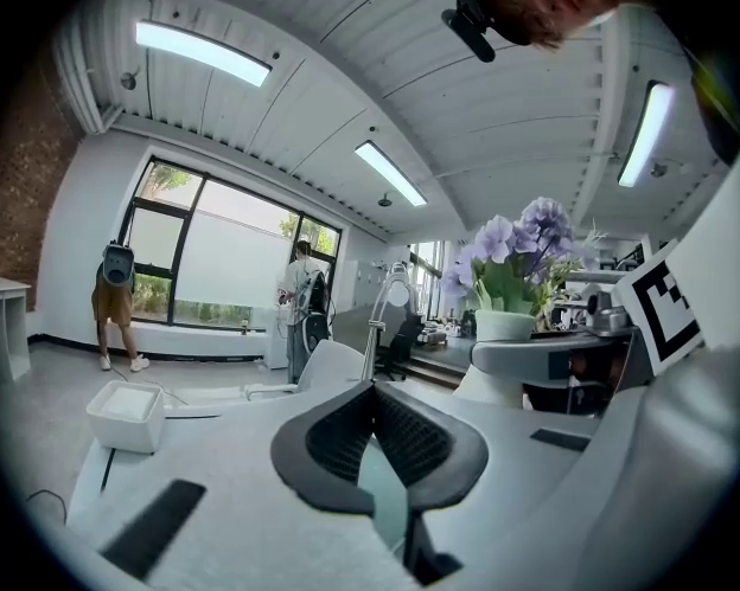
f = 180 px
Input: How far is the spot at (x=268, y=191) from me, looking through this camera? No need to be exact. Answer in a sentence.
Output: In this image, the depth of the spot at (x=268, y=191) is roughly 8 feet.
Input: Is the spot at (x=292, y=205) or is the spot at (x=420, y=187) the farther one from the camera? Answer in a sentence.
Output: Given the spot at (x=292, y=205) and the spot at (x=420, y=187), the farther one from the lens is the spot at (x=292, y=205).
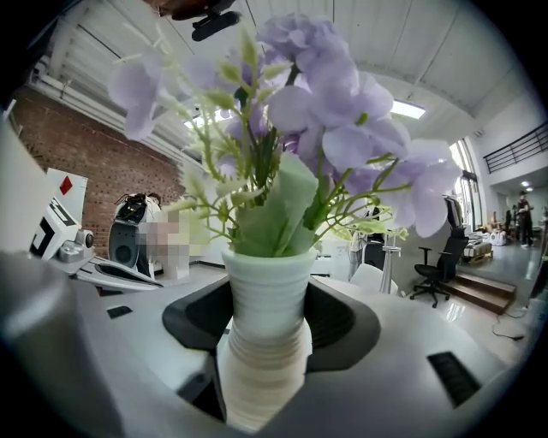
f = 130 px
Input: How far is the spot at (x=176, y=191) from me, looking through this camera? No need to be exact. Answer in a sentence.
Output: In this image, the depth of the spot at (x=176, y=191) is roughly 8 feet.
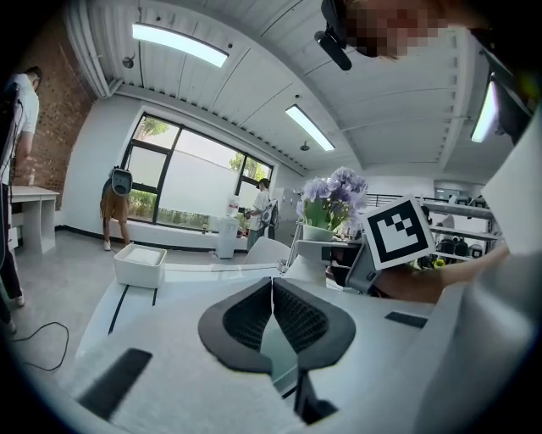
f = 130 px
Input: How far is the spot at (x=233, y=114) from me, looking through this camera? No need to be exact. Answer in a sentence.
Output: In this image, the depth of the spot at (x=233, y=114) is roughly 7 feet.
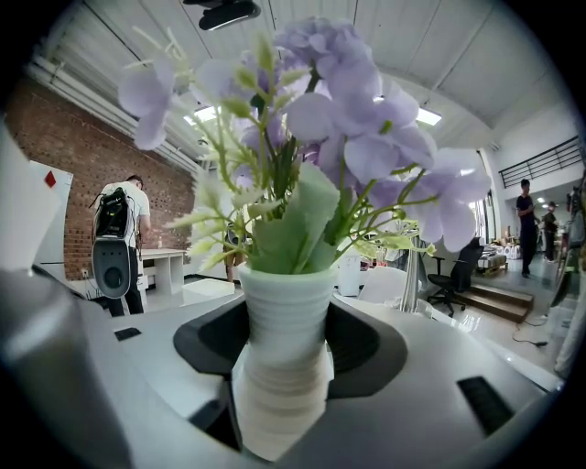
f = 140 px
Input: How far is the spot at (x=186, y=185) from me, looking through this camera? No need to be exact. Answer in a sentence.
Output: In this image, the depth of the spot at (x=186, y=185) is roughly 9 feet.
